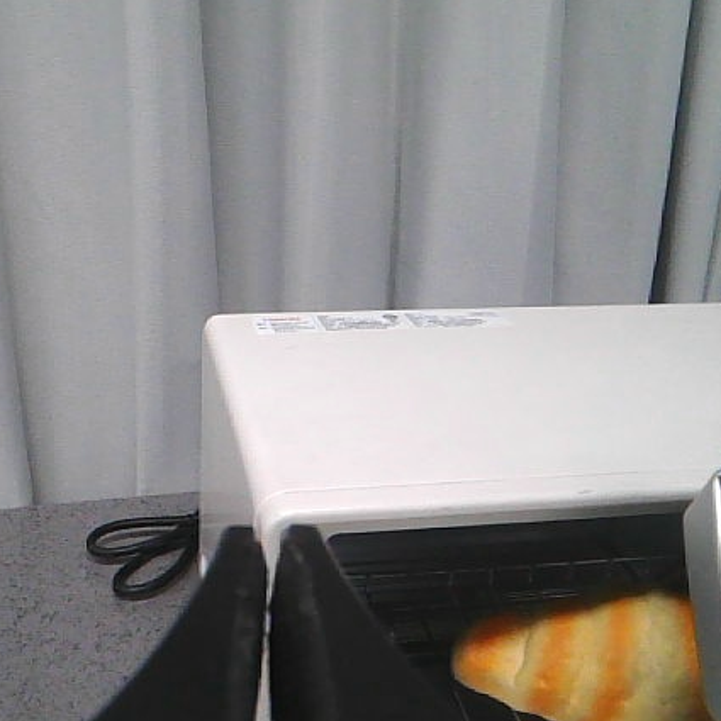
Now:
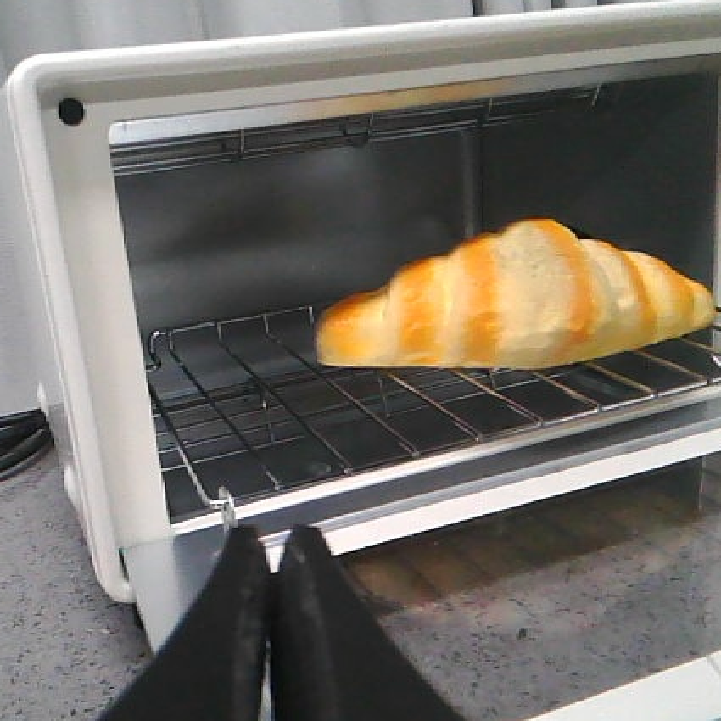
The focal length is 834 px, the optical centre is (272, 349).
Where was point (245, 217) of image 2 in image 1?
hidden
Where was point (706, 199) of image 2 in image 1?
out of view
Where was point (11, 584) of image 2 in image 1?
out of view
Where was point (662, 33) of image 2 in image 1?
out of view
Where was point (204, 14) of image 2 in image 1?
[403, 162]
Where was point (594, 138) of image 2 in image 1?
out of view
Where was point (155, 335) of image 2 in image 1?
hidden
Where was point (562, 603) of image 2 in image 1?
out of view
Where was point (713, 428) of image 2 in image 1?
out of view
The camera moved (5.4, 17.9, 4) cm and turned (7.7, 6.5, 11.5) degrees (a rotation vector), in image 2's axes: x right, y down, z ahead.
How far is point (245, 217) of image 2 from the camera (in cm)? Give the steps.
Same point in image 1: hidden, so can't triangulate
Depth ≈ 54.4 cm
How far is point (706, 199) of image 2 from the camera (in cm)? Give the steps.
Same point in image 1: out of view, so can't triangulate
Depth ≈ 37.1 cm
